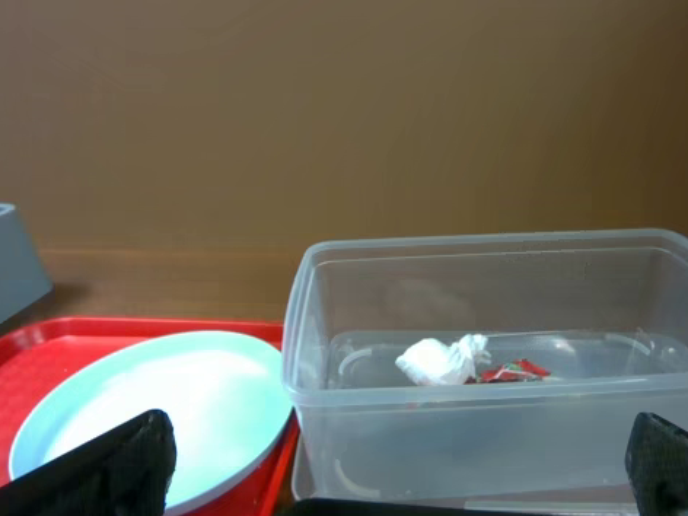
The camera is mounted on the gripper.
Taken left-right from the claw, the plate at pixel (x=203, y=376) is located 0.163m left.
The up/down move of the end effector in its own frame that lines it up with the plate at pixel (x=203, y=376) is 0.176m down.
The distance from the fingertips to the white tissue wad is 0.272m.
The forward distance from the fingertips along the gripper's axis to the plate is 0.238m.
